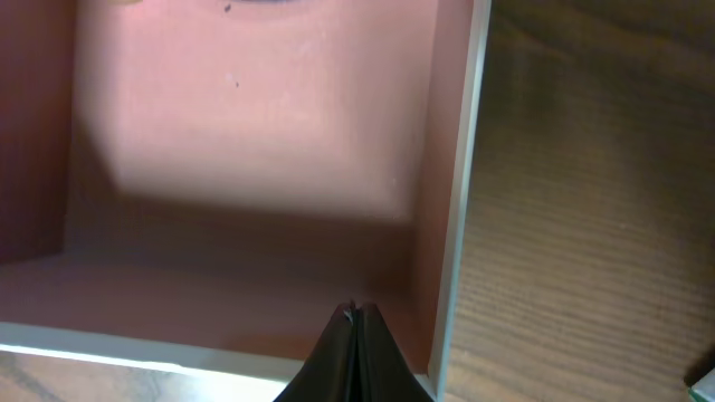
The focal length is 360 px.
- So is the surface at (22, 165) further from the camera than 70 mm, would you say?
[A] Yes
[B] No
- A
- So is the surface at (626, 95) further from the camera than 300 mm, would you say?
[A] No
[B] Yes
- A
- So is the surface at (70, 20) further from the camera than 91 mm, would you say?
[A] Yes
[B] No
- A
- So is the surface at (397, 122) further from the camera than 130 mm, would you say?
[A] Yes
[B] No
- A
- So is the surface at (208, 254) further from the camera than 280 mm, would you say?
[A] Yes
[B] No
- B
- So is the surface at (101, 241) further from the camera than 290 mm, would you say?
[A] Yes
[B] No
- B
